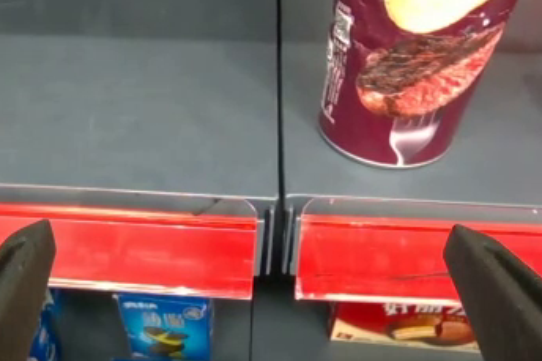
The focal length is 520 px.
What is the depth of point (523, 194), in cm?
22.5
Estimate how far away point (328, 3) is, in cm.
34.5
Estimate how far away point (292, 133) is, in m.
0.258
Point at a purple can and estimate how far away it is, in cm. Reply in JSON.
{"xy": [419, 19], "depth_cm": 18.6}
